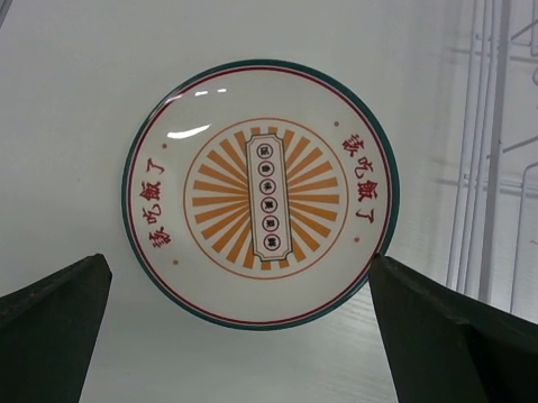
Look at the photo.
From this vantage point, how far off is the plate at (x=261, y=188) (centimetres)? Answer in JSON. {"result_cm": 33.6}
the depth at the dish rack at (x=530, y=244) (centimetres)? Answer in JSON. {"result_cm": 32.2}
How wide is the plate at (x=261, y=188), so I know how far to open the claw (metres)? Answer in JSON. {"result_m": 0.201}
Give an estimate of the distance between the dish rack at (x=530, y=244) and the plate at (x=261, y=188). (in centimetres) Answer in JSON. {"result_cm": 20.4}
